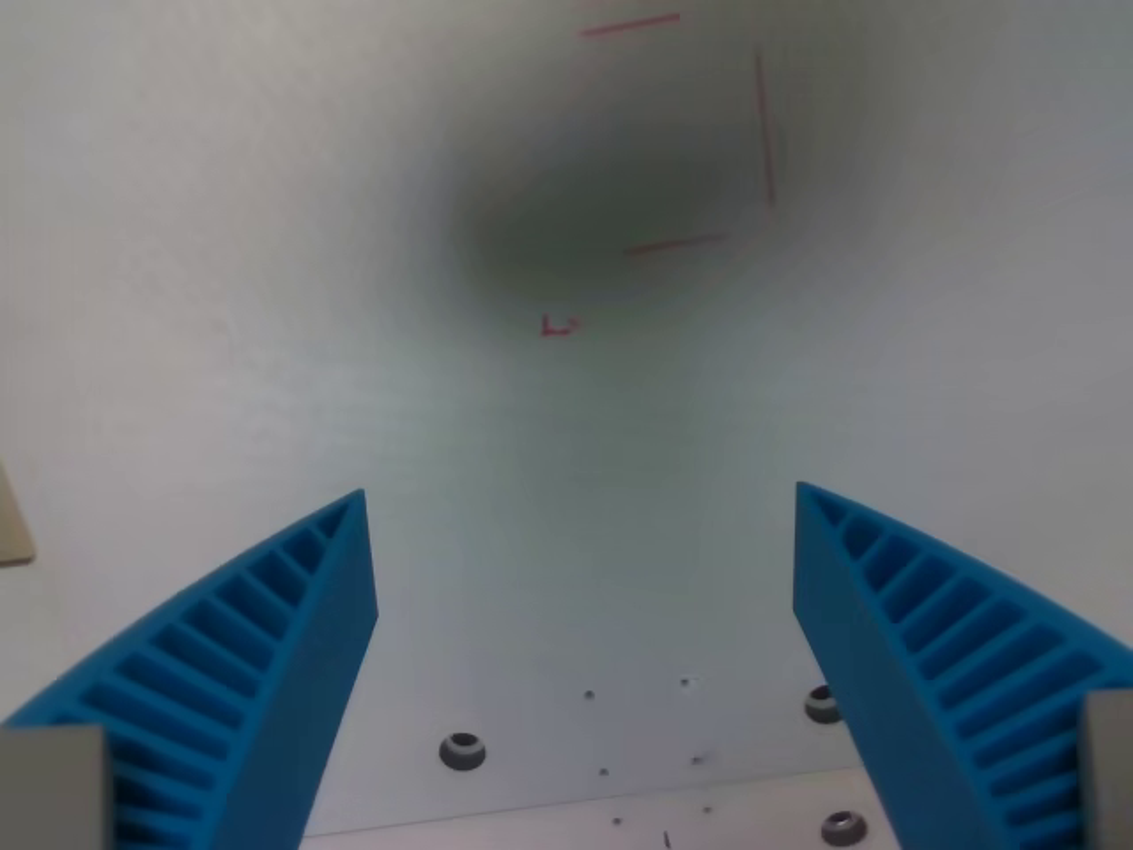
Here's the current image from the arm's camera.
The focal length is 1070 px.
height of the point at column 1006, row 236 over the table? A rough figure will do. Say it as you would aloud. Zero centimetres
